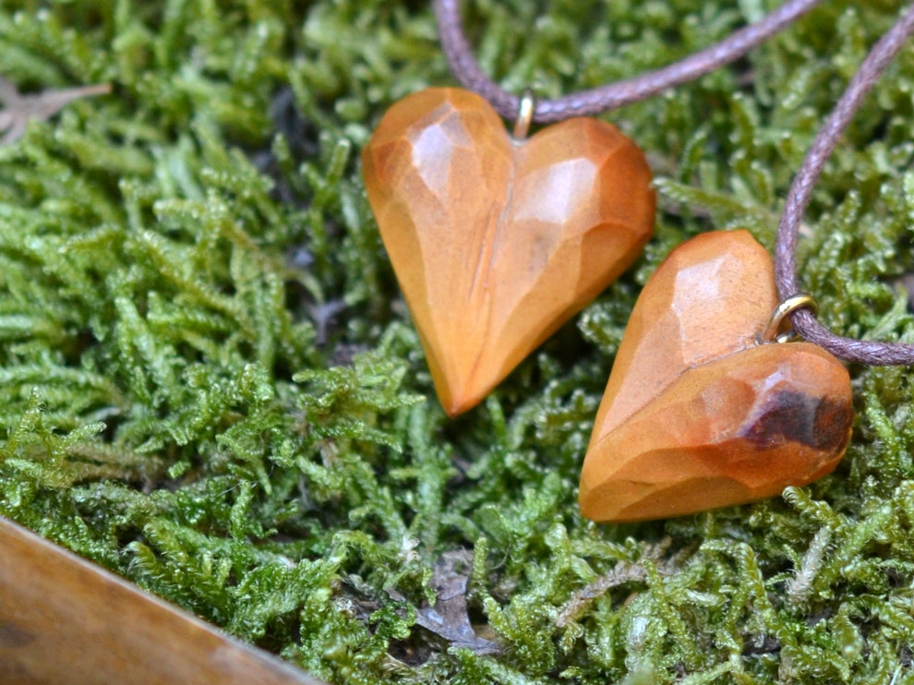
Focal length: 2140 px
Input: Quick check: width of the wooden heart pendant located at (499, 228)? Roughly is fine.
Output: Approximately 2 cm
Input: At what distance from the camera does the wooden heart pendant located at (499, 228) appear? Roughly is fine.
Output: Approximately 17 cm
